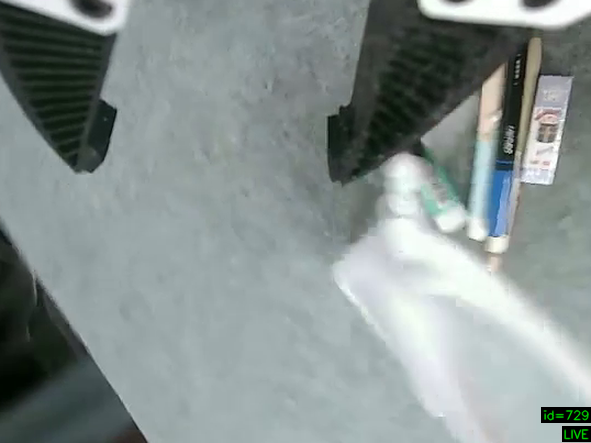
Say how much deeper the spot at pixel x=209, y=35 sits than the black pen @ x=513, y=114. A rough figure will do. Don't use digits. seven centimetres
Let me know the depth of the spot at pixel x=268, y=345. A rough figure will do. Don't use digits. forty centimetres
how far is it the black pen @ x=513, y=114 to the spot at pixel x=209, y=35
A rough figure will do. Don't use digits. twenty-one centimetres
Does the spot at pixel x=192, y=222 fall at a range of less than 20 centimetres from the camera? nope
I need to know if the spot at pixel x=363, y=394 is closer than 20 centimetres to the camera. nope
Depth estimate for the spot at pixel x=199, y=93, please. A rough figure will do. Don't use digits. thirty-seven centimetres
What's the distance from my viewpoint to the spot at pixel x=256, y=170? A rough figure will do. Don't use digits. thirty-six centimetres
